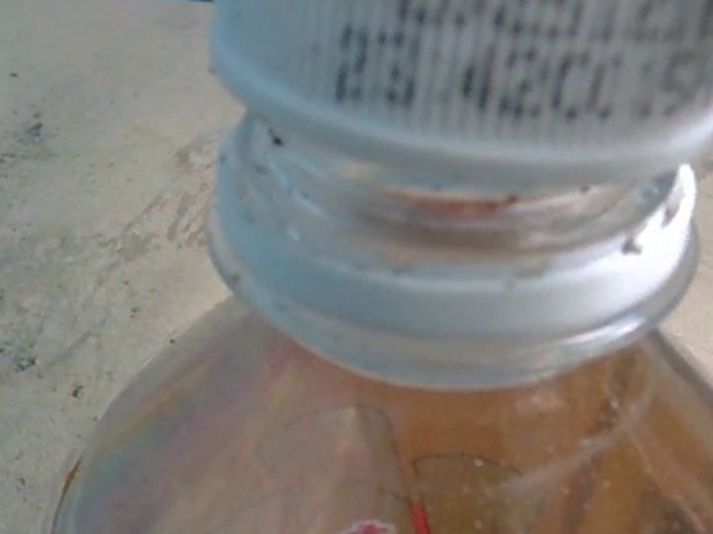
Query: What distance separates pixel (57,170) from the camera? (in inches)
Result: 15.6 inches
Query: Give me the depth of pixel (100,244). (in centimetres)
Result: 34.2 centimetres
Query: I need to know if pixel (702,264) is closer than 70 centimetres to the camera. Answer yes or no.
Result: yes
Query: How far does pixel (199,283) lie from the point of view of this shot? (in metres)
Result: 0.320 metres
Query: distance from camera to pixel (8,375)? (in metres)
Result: 0.276 metres
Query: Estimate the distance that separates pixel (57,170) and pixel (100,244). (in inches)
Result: 3.0 inches
